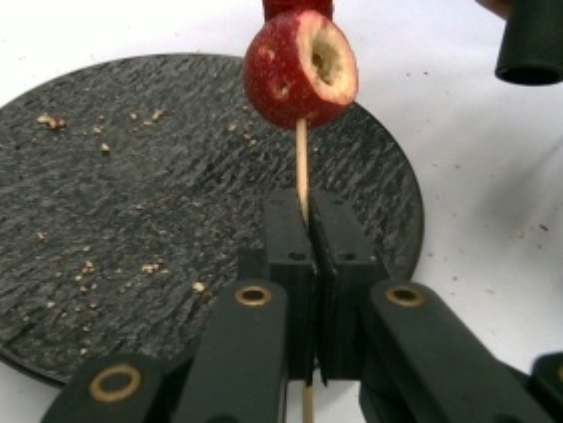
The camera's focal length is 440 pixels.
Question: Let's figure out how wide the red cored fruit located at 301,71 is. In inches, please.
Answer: The red cored fruit located at 301,71: about 1.0 inches.

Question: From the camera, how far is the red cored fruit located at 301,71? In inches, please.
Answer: Approximately 3.7 inches.

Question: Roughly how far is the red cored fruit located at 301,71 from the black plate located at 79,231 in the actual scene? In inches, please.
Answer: It's about 5.0 inches.

